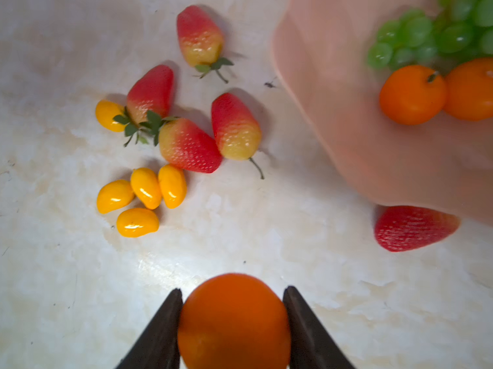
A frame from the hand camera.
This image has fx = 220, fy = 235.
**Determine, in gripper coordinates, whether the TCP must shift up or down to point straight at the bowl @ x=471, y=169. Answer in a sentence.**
To aim directly at the bowl @ x=471, y=169, the end effector must shift, in its own frame, up.

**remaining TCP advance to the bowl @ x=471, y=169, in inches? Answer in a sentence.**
To be level with the bowl @ x=471, y=169, the gripper must still advance 3.3 in.

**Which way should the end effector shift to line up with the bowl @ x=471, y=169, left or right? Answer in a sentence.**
With the gripper as reference, the bowl @ x=471, y=169 sits to the right.

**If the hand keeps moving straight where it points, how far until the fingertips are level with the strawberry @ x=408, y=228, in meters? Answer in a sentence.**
Ignoring sideways offset, the strawberry @ x=408, y=228 is ahead of the fingertips along the tool axis by 0.072 m.

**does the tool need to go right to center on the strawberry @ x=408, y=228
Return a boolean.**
true

